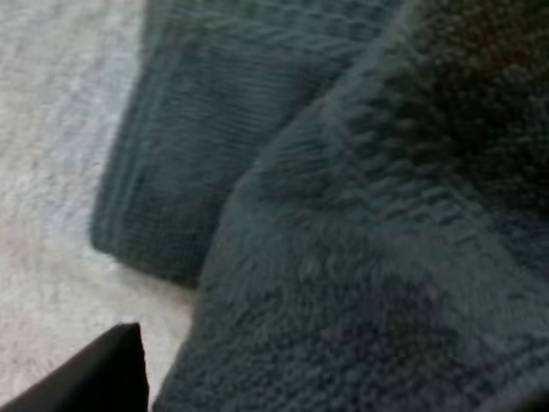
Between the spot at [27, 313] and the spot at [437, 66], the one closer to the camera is the spot at [437, 66].
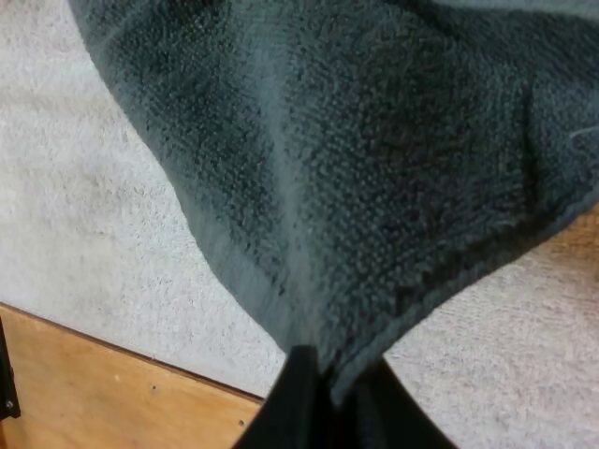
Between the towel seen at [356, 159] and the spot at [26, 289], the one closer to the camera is the towel seen at [356, 159].
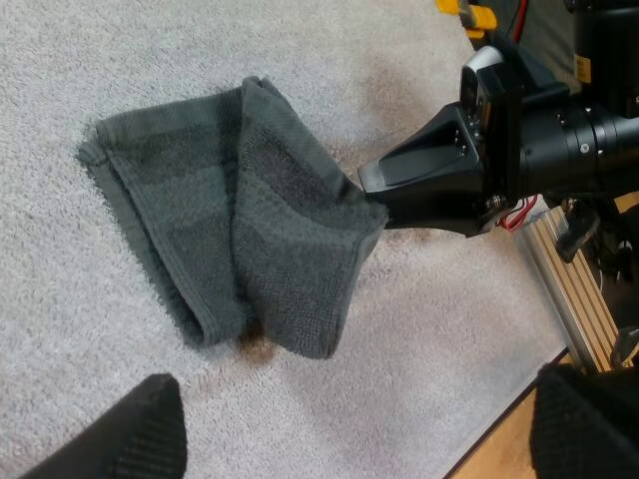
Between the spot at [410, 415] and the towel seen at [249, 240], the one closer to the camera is the towel seen at [249, 240].
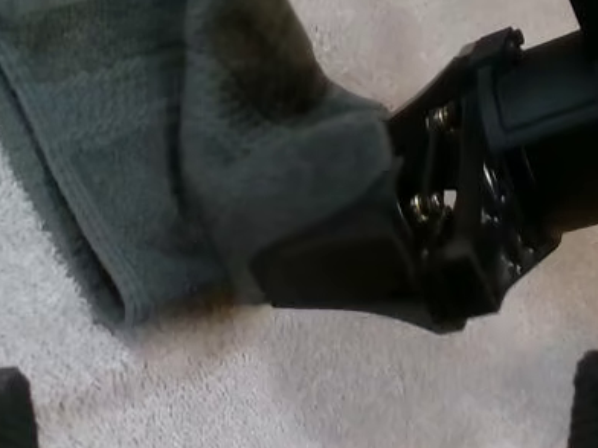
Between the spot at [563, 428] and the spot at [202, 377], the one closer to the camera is the spot at [202, 377].
